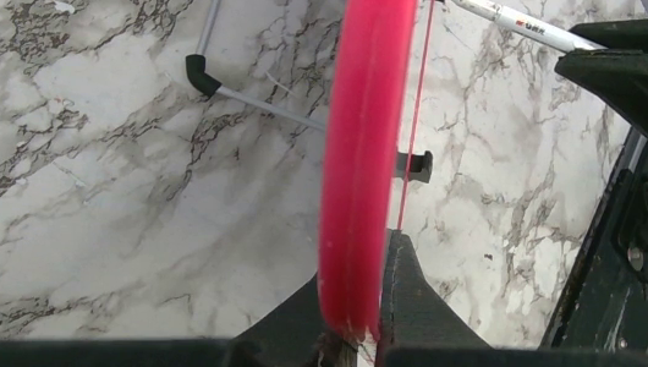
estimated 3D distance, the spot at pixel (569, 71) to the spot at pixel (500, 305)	23 centimetres
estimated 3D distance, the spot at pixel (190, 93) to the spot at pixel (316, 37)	10 centimetres
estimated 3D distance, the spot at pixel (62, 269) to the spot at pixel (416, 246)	22 centimetres
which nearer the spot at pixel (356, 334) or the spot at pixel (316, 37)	the spot at pixel (356, 334)
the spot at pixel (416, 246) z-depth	38 centimetres
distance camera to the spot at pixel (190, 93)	31 centimetres
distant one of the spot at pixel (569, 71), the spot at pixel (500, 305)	the spot at pixel (500, 305)
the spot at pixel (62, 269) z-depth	26 centimetres
